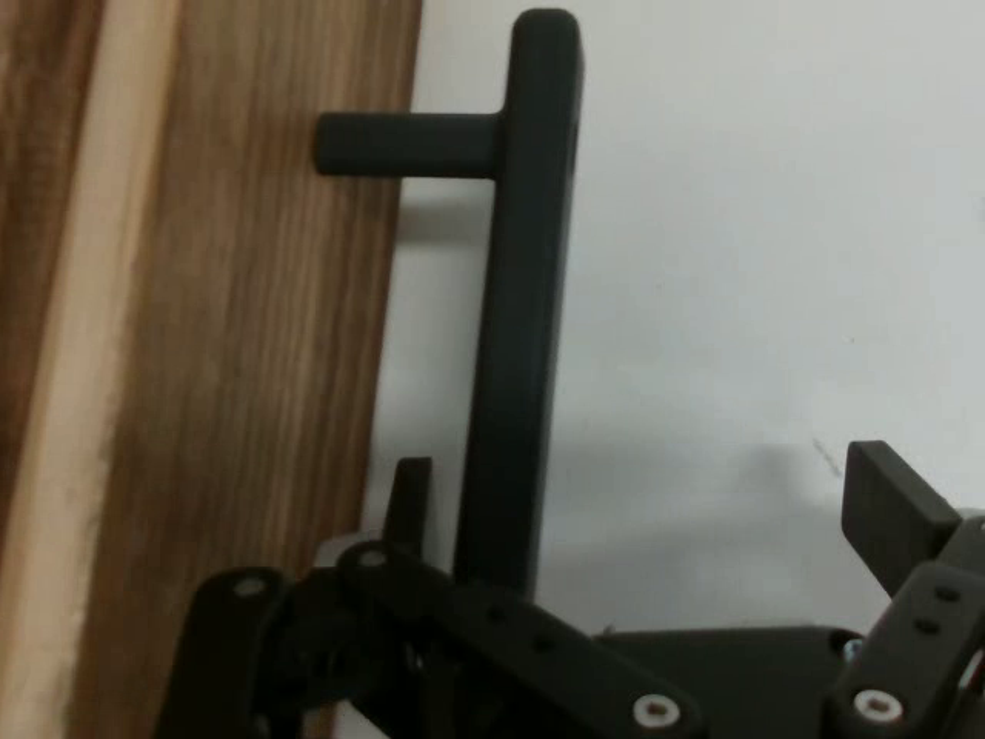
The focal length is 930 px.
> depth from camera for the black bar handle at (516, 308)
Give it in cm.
The camera is 17.3 centimetres from the black bar handle at (516, 308).
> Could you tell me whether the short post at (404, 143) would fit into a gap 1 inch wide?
Yes.
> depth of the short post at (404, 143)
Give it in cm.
About 18.4 centimetres from the camera.
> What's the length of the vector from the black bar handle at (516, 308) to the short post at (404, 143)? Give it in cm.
Roughly 4.1 centimetres in a straight line.
